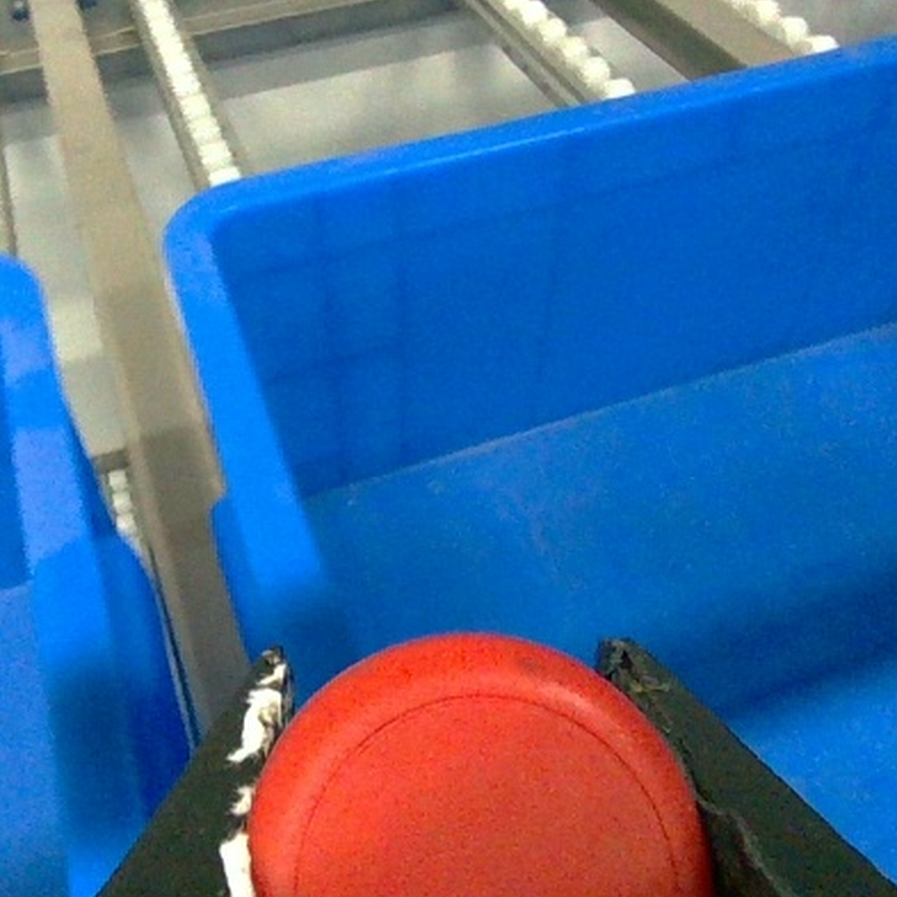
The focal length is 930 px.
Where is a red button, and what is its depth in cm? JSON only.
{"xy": [475, 822], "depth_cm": 6.8}
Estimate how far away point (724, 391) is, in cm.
44.6
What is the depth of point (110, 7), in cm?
80.3
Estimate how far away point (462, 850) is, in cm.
6.8
